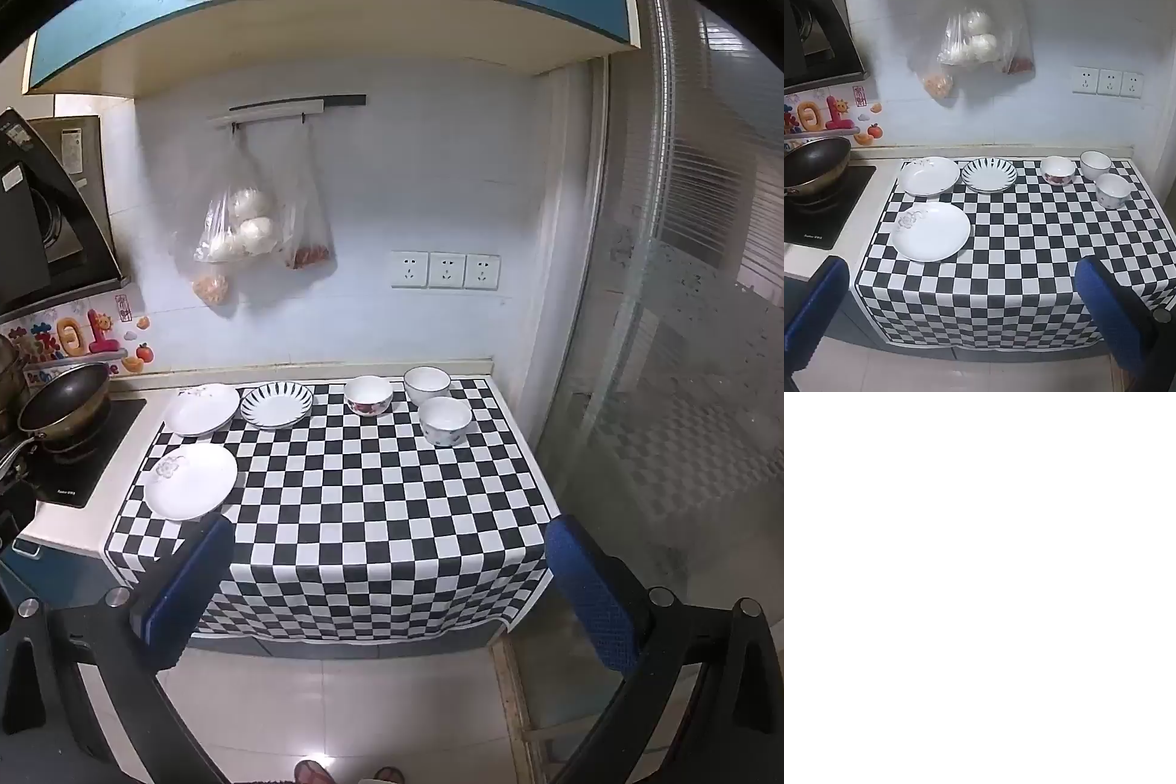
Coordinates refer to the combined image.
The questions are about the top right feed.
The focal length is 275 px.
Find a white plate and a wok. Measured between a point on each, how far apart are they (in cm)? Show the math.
White plate: at (929, 176), depth ≈ 96.0 cm
Wok: at (811, 166), depth ≈ 93.6 cm
Offset in the image plane ≈ 46.1 cm
Depth offset = 96.0 − 93.6 = 2.4 cm
Straight-line distance = √(offset in the image plane² + depth offset²) = √(46.1² + 2.4²) = 46.2 cm
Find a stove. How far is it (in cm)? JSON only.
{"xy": [794, 204], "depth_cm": 80.9}
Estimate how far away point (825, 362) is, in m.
1.07
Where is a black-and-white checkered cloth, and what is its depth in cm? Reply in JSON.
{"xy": [1027, 253], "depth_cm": 66.2}
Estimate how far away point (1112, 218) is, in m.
0.72
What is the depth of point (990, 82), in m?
0.86
